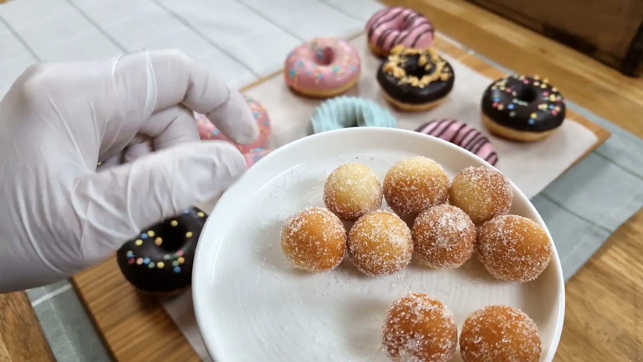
Relative to the camera, the sugared doughnut ball located at (514, 248) sits at a depth of 29.9 cm.
The photo places the point at (279, 295) at a depth of 31.2 cm.
As the crow flies, the sugared doughnut ball located at (514, 248) to the pink frosted donut located at (461, 137) is 17.8 cm.
From where the picture was taken, the pink frosted donut located at (461, 137) is about 46.5 cm away.
Of the point at (267, 14) and the wooden cutting board located at (149, 318), the one with the larger depth is the point at (267, 14).
